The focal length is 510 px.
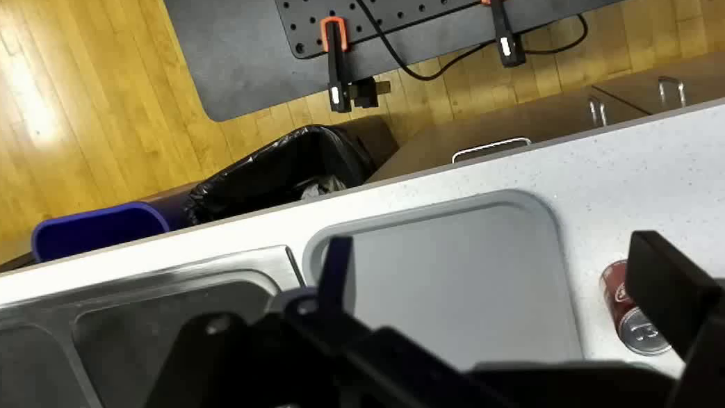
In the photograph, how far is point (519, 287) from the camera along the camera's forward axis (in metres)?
0.580

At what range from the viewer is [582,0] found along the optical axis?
0.522 m

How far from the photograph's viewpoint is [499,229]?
0.568 metres

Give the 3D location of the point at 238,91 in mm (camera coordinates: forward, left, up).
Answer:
(656, 157, 144)

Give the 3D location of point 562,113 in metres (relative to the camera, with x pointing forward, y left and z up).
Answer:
(0.948, -0.384, 0.173)

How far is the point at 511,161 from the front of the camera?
545 mm

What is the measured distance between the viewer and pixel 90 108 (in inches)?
66.47

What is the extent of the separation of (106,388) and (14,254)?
40.63 inches

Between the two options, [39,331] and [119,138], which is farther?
[119,138]

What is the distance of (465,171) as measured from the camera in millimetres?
562

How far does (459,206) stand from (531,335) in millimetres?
183

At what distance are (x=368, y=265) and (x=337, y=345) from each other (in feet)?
1.740

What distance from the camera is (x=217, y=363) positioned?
97 millimetres

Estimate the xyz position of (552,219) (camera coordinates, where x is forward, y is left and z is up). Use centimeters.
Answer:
(53.6, -20.5, -1.7)

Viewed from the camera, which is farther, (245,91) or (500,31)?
(245,91)

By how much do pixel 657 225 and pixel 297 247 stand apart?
0.416 metres

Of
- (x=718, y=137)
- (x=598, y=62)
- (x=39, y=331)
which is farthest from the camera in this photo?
(x=598, y=62)

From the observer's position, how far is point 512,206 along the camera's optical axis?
55.6 cm

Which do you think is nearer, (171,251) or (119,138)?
(171,251)

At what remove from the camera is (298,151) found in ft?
3.358

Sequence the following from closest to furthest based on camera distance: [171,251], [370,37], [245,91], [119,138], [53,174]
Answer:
1. [370,37]
2. [245,91]
3. [171,251]
4. [119,138]
5. [53,174]

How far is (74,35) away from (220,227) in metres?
1.313

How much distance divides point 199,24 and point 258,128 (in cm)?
91.5
